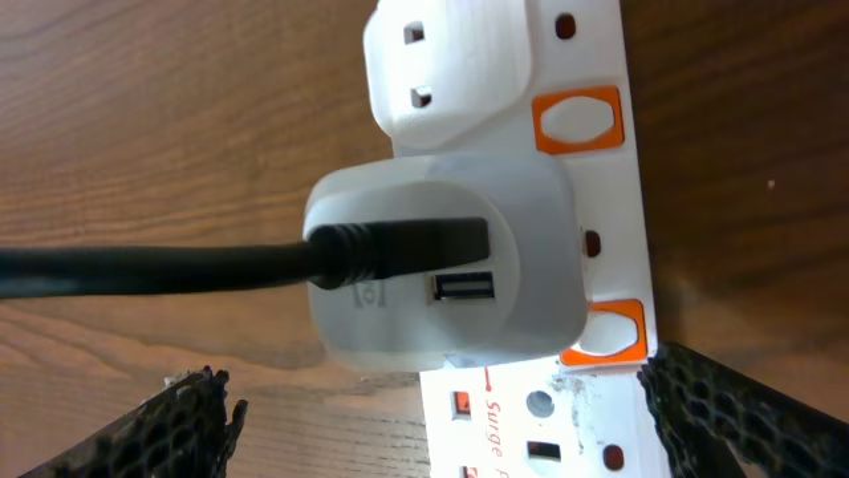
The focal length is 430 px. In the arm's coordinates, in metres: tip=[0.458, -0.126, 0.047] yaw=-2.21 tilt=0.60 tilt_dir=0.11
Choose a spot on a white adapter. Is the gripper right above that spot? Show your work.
White adapter: at (487, 312)
Spot straight below the gripper: (464, 359)
Error right in the image: about 0.017 m
Error up in the image: about 0.021 m
Image right, in the arm's axes = (cos(yaw), sin(yaw)) = (cos(-2.21), sin(-2.21)) = (-0.597, -0.803)
Image up, in the arm's axes = (-sin(yaw), cos(yaw)) = (0.803, -0.597)
Move = error right * image right + error up * image up = 0.017 * (-0.597, -0.803) + 0.021 * (0.803, -0.597) = (0.007, -0.026) m
Goal = tip + move = (0.458, -0.126) + (0.007, -0.026) = (0.465, -0.152) m
Distance to move = sqrt(0.007^2 + (-0.026)^2) = 0.027 m
Lined up (within 0.02 m)? 0.027 >= 0.02, so no
